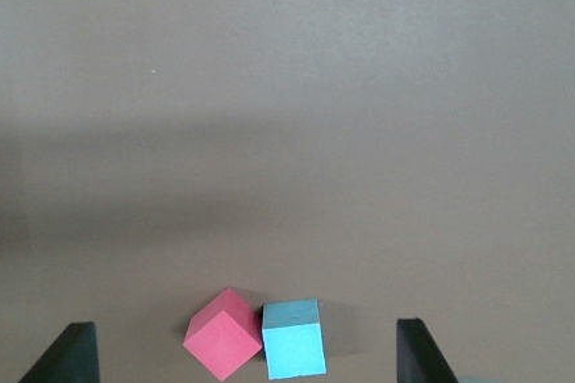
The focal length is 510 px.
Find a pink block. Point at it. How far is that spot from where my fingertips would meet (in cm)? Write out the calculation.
Where the fingertips would meet: pixel (248, 327), depth ≈ 16.4 cm
Pink block: pixel (224, 333), depth ≈ 53.1 cm
Forward = object depth − fingertip depth = 53.1 − 16.4 = 36.7 cm
Right of the fingertips ≈ -5.0 cm
Down from the fingertips ≈ 14.1 cm
Distance = √(forward² + right² + down²) = √(36.7² + (-5.0)² + 14.1²) = 39.6 cm
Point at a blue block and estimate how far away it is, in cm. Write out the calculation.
Pixel: (292, 333)
Opposite edges: (287, 302), (297, 375)
Apparent size = √((297 − 287)² + (375 − 302)²) = 74 px
True size ≈ 7.7 cm
Distance from the camera = focal length × true size ÷ apparent size = 510 × 7.7 ÷ 74 = 53.1 cm
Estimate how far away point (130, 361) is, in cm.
59.6
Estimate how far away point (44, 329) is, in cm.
58.9
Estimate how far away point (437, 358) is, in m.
0.124
